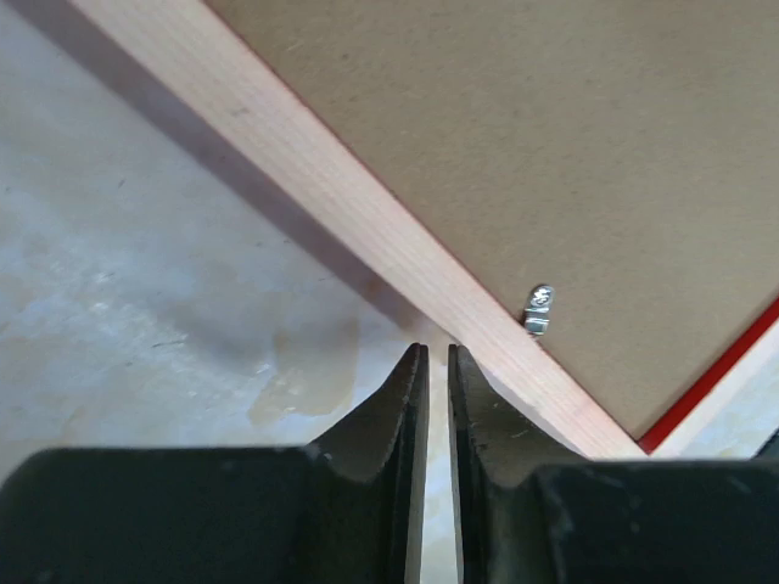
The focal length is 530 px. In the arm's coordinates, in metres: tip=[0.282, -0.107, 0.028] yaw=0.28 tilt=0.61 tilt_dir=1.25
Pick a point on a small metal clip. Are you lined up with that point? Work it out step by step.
Small metal clip: at (538, 303)
Where the gripper would land if it went straight down: (419, 336)
Gap right in the picture ≈ 0.038 m
Gap up in the picture ≈ 0.008 m
Picture right, in the arm's axes = (cos(yaw), sin(yaw)) = (cos(0.28), sin(0.28)) = (0.961, 0.276)
Picture up, in the arm's axes = (-sin(yaw), cos(yaw)) = (-0.276, 0.961)
Move = gap right · picture right + gap up · picture up = 0.038 · (0.961, 0.276) + 0.008 · (-0.276, 0.961) = (0.034, 0.018) m
New position = tip + move = (0.282, -0.107) + (0.034, 0.018) = (0.316, -0.089) m
Length of the move = √(0.034² + 0.018²) = 0.038 m
Lined up (within 0.02 m)? 0.038 ≥ 0.02, so no
